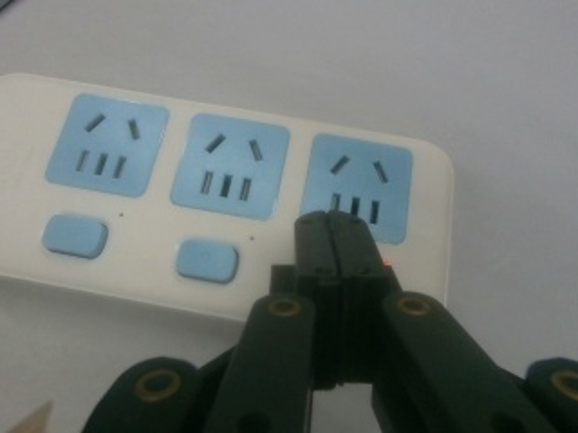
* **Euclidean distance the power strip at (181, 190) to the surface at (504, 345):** 12.9 centimeters
